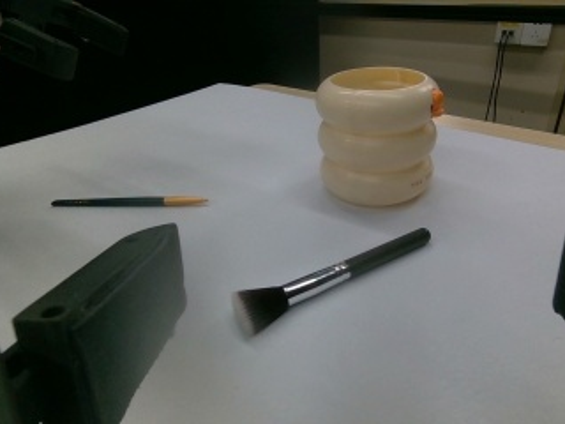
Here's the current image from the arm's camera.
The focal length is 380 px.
Measure the width of the cream ribbed holder from the image.
[A] 14cm
[B] 10cm
[C] 20cm
=> [B]
Given the flat-headed black brush and the cream ribbed holder, return the one farther from the camera.
[A] the flat-headed black brush
[B] the cream ribbed holder
=> [B]
Compute the depth of the thin brush handle @ 301,288 in camera coordinates.
[A] 51cm
[B] 24cm
=> [B]
